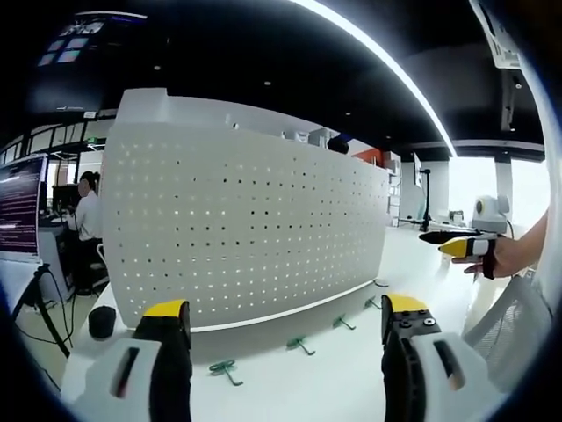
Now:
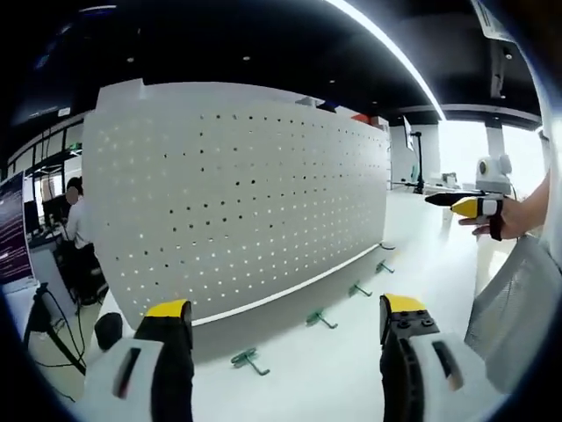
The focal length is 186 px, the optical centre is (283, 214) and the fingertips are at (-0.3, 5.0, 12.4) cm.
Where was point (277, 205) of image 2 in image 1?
[276, 236]
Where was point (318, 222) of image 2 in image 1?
[311, 256]
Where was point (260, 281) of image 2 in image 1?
[249, 303]
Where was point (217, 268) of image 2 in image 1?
[211, 285]
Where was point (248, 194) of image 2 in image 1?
[251, 223]
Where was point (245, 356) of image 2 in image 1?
[223, 366]
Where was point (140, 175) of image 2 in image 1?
[154, 192]
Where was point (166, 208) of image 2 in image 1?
[172, 225]
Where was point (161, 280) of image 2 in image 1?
[158, 287]
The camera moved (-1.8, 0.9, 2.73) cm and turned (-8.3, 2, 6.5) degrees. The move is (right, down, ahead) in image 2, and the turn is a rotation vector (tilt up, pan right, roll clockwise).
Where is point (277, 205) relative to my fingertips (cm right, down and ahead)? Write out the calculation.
In image 1: (276, 236)
Lens distortion: small
Without the rotation = (276, 236) rotated by (8.3, -2, -6.5) degrees = (271, 210)
Shift in x = 271 − 277 = -6 px, too small to triangulate
Depth by eye ≈ 31.4 cm
Right of the camera ≈ -1.2 cm
Down from the camera ≈ -1.6 cm
Offset = (right, down, depth) − fingertips = (-1.2, -1.6, 31.4) − (-0.3, 5.0, 12.4) = (-0.9, -6.6, 19.0) cm
Between the fingers? no
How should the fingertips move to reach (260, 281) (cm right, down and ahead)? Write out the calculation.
In image 1: (249, 303)
Lens distortion: small
Without the rotation = (249, 303) rotated by (8.3, -2, -6.5) degrees = (253, 276)
Shift in x = 253 − 260 = -7 px, too small to triangulate
Depth by eye ≈ 32.4 cm
Right of the camera ≈ -4.3 cm
Down from the camera ≈ 12.3 cm
Offset = (right, down, depth) − fingertips = (-4.3, 12.3, 32.4) − (-0.3, 5.0, 12.4) = (-4.0, 7.3, 20.0) cm
Between the fingers? no
